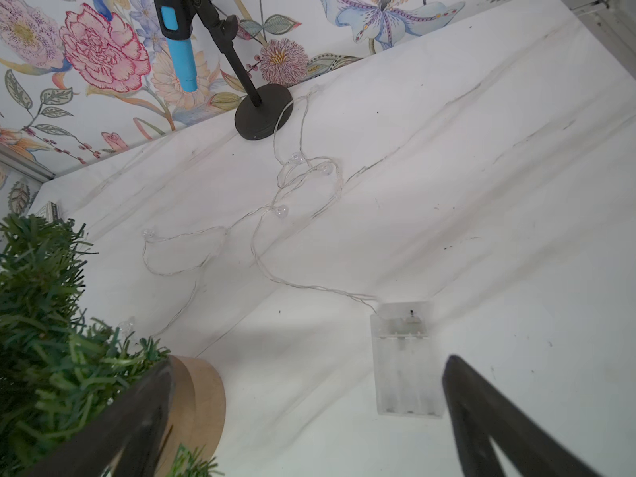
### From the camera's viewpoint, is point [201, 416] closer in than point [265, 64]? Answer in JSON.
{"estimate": true}

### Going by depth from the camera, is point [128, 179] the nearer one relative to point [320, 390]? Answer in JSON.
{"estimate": false}

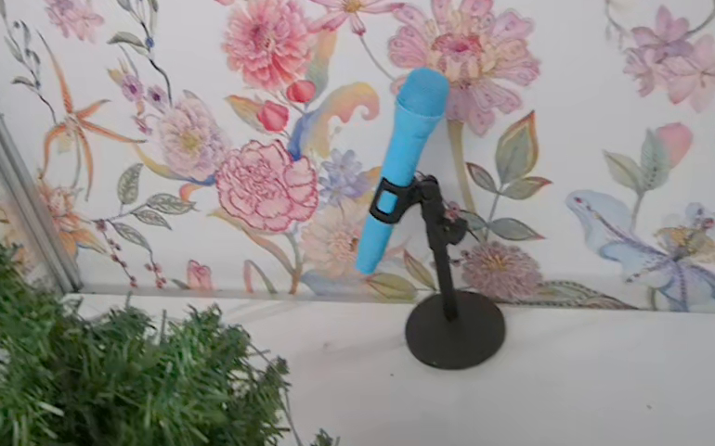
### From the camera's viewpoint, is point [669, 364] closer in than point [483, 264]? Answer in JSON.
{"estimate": true}

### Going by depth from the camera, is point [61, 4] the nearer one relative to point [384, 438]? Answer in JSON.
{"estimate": false}

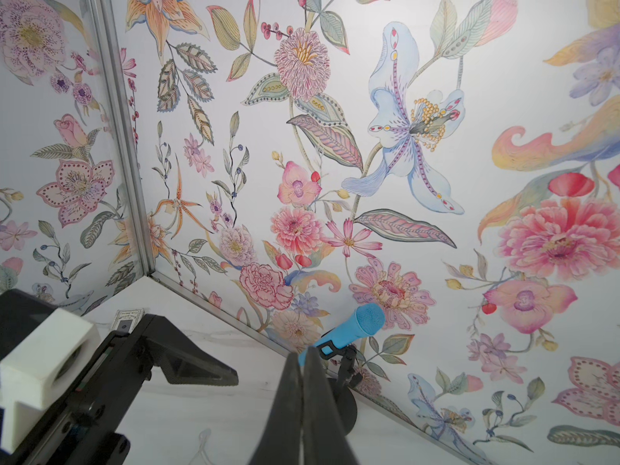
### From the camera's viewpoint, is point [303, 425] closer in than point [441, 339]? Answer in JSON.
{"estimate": true}

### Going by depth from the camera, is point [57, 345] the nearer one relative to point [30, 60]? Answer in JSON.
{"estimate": true}

